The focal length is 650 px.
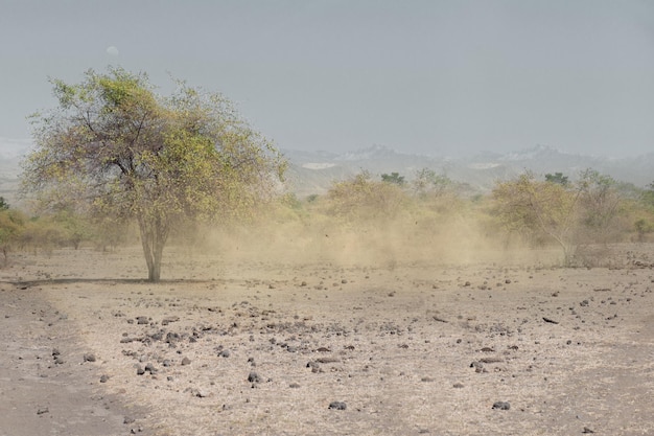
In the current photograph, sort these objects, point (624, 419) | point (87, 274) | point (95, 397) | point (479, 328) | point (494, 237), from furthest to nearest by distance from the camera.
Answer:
point (494, 237) > point (87, 274) > point (479, 328) > point (95, 397) > point (624, 419)

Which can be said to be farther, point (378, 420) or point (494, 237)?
point (494, 237)

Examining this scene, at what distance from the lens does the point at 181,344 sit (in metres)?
13.3

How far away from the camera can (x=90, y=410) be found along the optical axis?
918cm

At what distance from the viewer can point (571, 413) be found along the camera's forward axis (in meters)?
8.55

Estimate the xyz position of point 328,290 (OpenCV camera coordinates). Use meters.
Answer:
(0.06, 2.91, 26.11)

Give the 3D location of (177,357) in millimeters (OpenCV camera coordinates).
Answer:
(-2816, 2610, 12164)

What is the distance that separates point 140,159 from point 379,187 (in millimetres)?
36833

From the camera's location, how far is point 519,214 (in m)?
40.5

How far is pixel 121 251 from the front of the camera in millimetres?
57812

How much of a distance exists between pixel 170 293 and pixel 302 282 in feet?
19.8

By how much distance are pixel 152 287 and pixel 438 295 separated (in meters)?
11.7

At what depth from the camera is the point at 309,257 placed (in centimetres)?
4916

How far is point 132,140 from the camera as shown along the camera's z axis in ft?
88.3

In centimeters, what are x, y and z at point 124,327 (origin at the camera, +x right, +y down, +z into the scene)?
(-495, 269, 1585)

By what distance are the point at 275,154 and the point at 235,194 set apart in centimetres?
261

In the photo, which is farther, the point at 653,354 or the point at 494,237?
the point at 494,237

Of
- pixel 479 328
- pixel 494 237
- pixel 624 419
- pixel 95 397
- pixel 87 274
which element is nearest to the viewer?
pixel 624 419

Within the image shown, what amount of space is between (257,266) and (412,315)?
2372 cm

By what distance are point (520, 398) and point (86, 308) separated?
46.5ft

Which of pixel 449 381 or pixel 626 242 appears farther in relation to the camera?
pixel 626 242

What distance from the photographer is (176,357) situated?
12164mm

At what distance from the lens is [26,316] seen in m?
18.0
